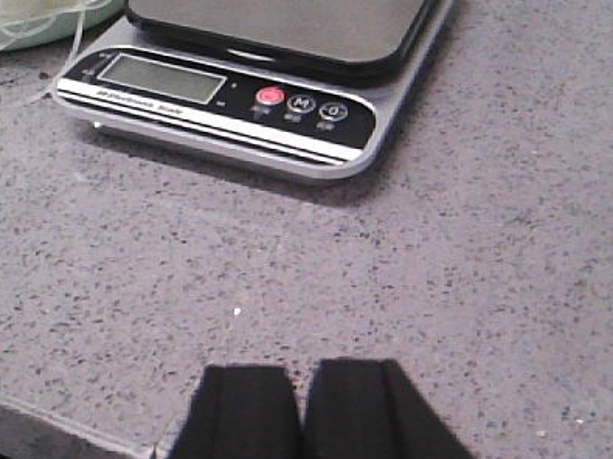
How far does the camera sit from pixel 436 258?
295 millimetres

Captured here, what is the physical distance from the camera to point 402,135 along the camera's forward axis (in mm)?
351

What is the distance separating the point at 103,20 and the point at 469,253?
0.24 m

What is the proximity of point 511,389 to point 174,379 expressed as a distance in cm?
11.0

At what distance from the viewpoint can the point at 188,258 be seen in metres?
0.29

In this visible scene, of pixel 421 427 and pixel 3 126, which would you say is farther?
pixel 3 126

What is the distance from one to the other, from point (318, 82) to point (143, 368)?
153 millimetres

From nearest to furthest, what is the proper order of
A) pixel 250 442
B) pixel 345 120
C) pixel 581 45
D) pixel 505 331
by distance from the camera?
pixel 250 442 < pixel 505 331 < pixel 345 120 < pixel 581 45

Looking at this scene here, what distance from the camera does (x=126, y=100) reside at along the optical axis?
33.3 centimetres

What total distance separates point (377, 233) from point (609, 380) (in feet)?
0.32

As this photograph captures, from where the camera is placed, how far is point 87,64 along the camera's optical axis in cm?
35.0

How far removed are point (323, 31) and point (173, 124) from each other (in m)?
0.08

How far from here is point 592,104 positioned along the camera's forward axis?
373 mm

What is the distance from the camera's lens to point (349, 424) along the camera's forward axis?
0.308ft

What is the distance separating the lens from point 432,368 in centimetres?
25.8

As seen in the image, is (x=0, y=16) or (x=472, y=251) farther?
(x=0, y=16)

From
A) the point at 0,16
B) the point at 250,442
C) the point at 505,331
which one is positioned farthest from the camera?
the point at 0,16

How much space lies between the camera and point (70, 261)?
289mm

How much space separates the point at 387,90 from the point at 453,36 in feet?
0.33

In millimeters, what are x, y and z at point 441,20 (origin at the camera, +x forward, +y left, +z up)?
(392, -69, 107)

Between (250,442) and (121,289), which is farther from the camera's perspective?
(121,289)

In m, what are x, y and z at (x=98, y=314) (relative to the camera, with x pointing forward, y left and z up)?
(0.271, 0.074, -0.030)

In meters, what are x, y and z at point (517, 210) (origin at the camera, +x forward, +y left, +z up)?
(0.317, -0.086, 0.008)
